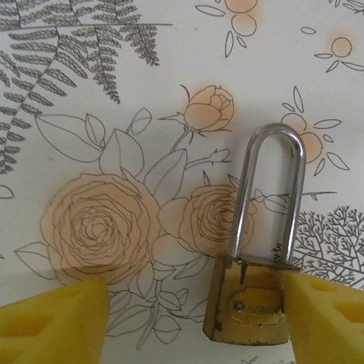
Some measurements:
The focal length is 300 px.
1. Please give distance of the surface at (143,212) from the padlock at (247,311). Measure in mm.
About 47 mm
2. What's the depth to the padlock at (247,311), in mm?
About 90 mm
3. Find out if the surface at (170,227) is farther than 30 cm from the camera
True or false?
False
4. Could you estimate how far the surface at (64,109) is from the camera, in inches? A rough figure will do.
About 4 in
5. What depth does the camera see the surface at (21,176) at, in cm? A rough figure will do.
About 10 cm
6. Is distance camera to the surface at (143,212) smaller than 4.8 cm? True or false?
False
